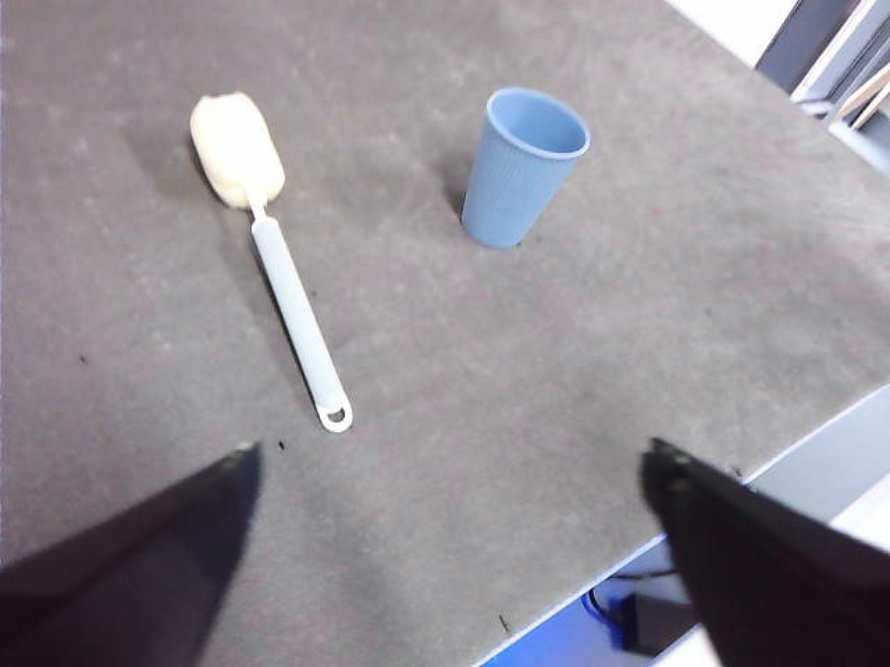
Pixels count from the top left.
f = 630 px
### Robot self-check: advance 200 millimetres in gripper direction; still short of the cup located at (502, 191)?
yes

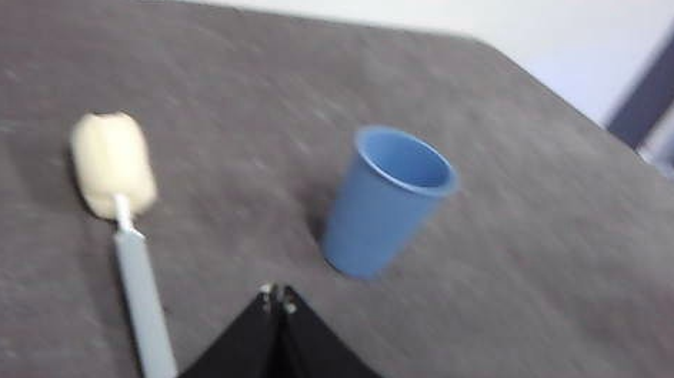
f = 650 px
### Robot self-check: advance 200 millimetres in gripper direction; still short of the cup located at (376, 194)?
yes

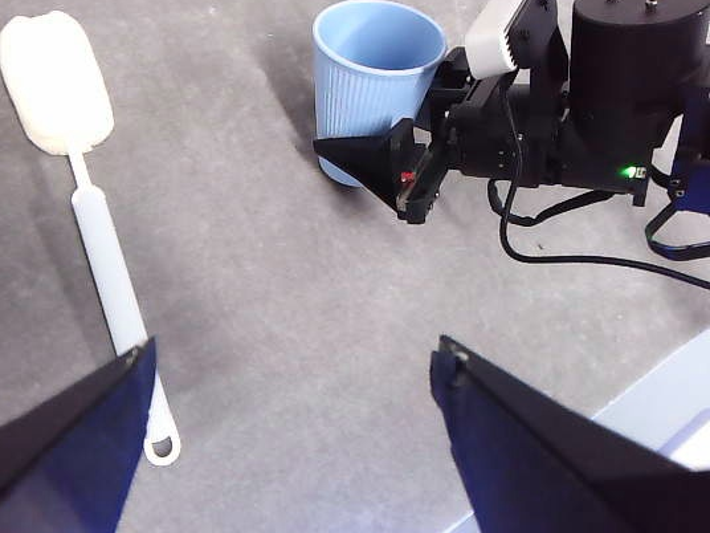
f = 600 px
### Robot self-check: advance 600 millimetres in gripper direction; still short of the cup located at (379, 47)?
no

